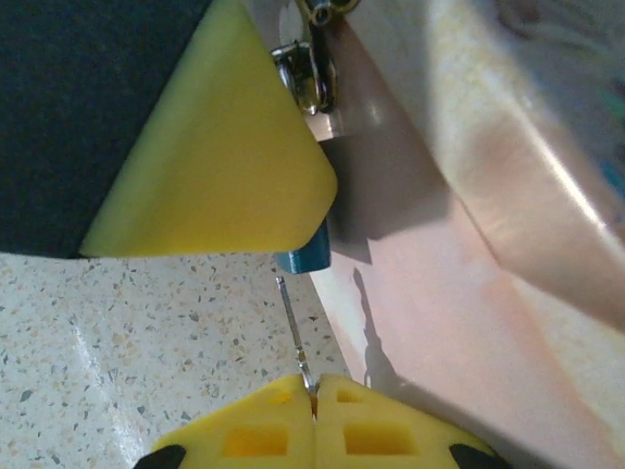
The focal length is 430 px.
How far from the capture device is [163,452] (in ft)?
0.201

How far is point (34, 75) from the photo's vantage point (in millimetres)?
43

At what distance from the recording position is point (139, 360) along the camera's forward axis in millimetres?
169

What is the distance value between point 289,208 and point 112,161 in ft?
0.093

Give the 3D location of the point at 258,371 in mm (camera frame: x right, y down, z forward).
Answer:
(-21, 53, 164)

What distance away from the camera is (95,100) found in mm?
45

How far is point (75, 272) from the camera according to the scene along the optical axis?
0.186 meters

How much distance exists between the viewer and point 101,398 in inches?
6.48

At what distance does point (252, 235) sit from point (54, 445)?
0.153 m

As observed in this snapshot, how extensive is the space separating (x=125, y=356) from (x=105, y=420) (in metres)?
0.025

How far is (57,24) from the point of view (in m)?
0.042

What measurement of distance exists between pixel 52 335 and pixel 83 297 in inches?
0.75

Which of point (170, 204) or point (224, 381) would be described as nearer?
point (170, 204)

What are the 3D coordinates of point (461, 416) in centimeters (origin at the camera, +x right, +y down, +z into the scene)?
(2.5, 3.0, 7.1)

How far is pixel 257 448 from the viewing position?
0.236 feet

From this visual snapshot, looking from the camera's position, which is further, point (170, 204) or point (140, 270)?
point (140, 270)

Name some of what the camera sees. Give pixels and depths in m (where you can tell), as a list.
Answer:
- padlock (305,260): 0.081 m
- key (294,329)
